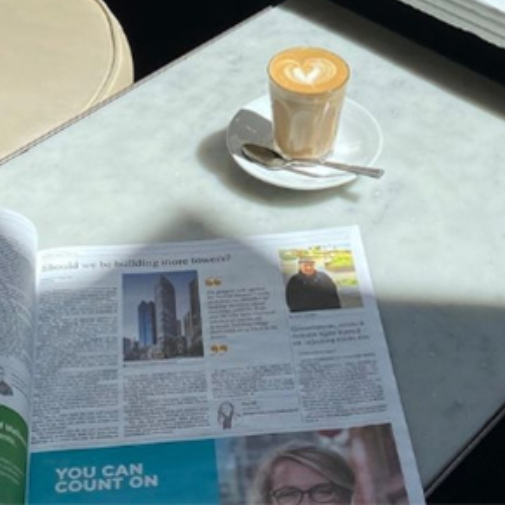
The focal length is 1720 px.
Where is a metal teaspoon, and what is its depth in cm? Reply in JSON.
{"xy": [284, 161], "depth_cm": 149.1}
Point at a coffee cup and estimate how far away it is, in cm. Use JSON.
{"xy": [307, 100], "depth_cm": 145.0}
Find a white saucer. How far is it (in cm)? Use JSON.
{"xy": [305, 178], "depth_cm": 148.0}
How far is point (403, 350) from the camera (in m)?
1.35
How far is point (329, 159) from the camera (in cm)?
150.2
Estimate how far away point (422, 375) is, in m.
1.33
